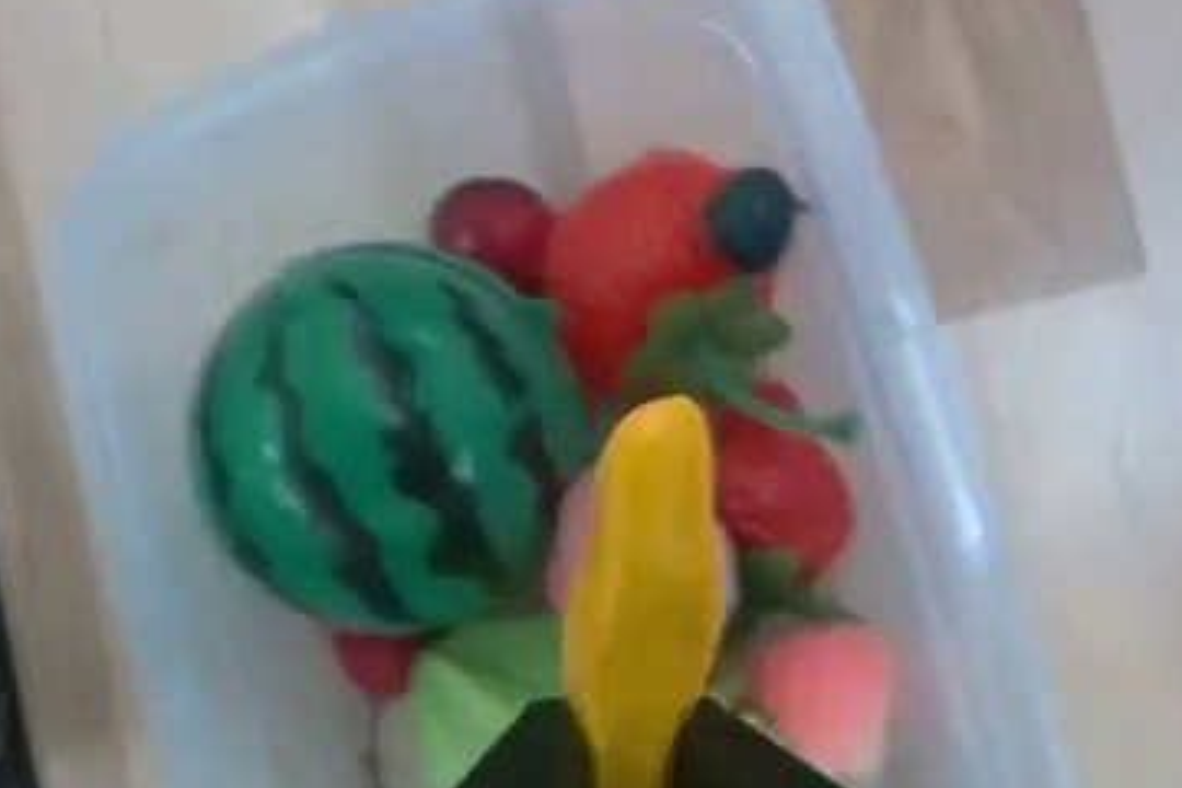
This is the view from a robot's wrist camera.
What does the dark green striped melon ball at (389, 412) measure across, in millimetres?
approx. 53 millimetres

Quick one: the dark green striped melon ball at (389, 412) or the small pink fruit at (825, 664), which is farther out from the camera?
the small pink fruit

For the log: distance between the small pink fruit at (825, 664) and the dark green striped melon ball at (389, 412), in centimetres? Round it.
approx. 8 centimetres

